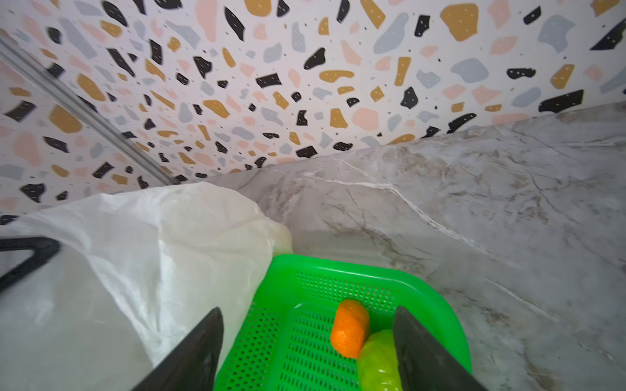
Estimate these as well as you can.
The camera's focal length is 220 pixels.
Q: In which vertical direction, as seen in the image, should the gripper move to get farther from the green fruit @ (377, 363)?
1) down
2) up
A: 2
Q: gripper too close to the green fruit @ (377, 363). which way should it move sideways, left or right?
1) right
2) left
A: 2
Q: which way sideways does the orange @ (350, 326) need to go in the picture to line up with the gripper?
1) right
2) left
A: 2
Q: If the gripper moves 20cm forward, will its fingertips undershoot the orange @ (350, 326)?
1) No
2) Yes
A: 1
